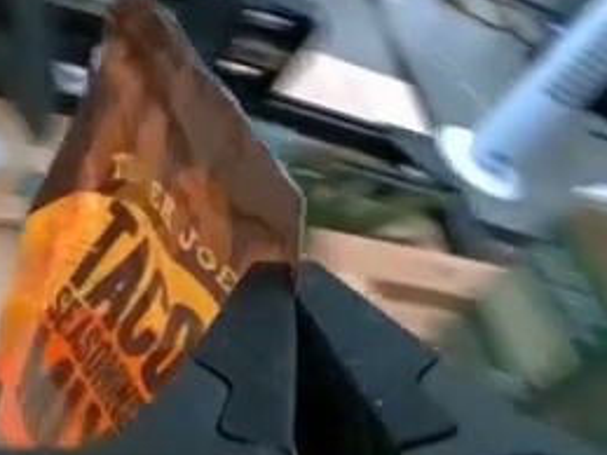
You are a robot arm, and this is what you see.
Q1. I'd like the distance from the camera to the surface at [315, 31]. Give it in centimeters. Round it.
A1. 33

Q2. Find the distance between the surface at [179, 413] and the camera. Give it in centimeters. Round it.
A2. 6

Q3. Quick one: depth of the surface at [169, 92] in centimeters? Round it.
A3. 14

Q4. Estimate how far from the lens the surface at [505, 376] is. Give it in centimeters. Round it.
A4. 25

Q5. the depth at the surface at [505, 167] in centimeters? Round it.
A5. 243

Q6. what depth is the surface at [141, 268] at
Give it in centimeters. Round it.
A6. 13

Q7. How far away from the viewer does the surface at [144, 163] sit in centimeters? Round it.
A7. 14

